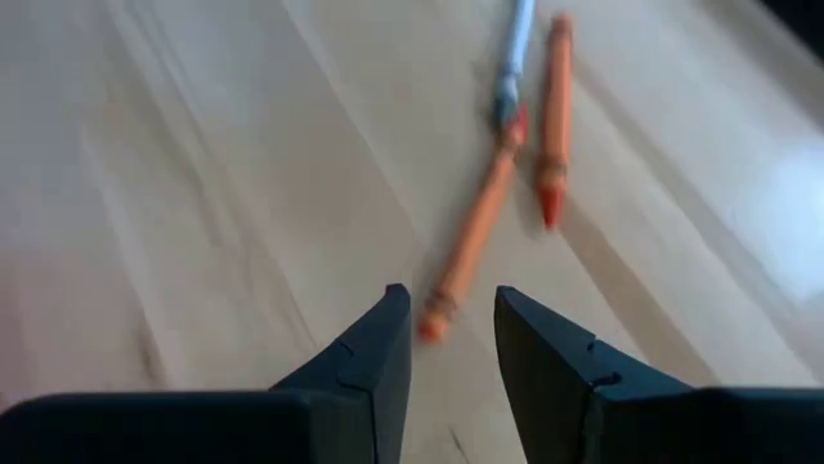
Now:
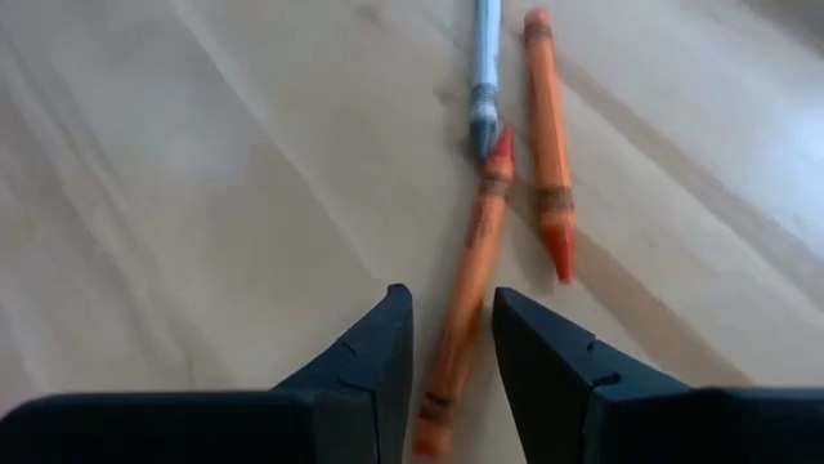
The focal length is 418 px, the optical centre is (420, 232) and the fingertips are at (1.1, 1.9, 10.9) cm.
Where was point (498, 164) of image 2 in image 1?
[513, 132]
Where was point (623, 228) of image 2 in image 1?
[602, 198]
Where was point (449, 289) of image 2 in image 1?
[459, 223]
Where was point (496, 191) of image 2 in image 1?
[507, 153]
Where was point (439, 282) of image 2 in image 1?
[452, 219]
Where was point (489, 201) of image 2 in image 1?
[501, 161]
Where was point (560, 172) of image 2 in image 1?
[561, 143]
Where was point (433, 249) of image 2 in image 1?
[451, 192]
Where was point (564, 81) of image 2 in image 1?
[576, 76]
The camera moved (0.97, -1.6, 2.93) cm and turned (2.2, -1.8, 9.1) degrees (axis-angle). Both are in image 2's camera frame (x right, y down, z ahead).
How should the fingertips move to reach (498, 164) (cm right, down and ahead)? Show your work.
Same point in image 1: (513, 132)
Lens distortion: small
Without the rotation = (513, 132) rotated by (-2.2, 1.8, -9.1) degrees = (510, 134)
Disparity in y = 134 − 164 = -30 px
Pixels from centre = 134 − 232 = -98 px
Depth = (focal length × move down − pixels from centre × move ahead) ÷ disparity = (418 × (-1.6) − (-98) × 2.93) ÷ (-30) = (-668.8 − (-287.14)) ÷ (-30) = -381.66 ÷ (-30) = 12.7 cm
Right of the camera = (x − centre x) × depth ÷ focal length = (498 − 420) × 12.7 ÷ 418 = 2.4 cm
Down from the camera = (y − centre y) × depth ÷ focal length = (164 − 232) × 12.7 ÷ 418 = -2.1 cm
Offset = (right, down, depth) − fingertips = (2.4, -2.1, 12.7) − (1.1, 1.9, 10.9) = (1.3, -4.0, 1.8) cm
Would closing now pinch that exact spot? no
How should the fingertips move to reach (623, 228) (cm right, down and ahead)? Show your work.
Same point in image 1: (602, 198)
Lens distortion: small
Without the rotation = (602, 198) rotated by (-2.2, 1.8, -9.1) degrees = (611, 184)
Disparity in y = 184 − 228 = -44 px
Pixels from centre = 184 − 232 = -48 px
Depth = (focal length × move down − pixels from centre × move ahead) ÷ disparity = (418 × (-1.6) − (-48) × 2.93) ÷ (-44) = (-668.8 − (-140.64)) ÷ (-44) = -528.16 ÷ (-44) = 12.0 cm
Right of the camera = (x − centre x) × depth ÷ focal length = (623 − 420) × 12.0 ÷ 418 = 5.8 cm
Down from the camera = (y − centre y) × depth ÷ focal length = (228 − 232) × 12.0 ÷ 418 = -0.1 cm
Offset = (right, down, depth) − fingertips = (5.8, -0.1, 12.0) − (1.1, 1.9, 10.9) = (4.7, -2.0, 1.1) cm
Would closing now pinch that exact spot? no
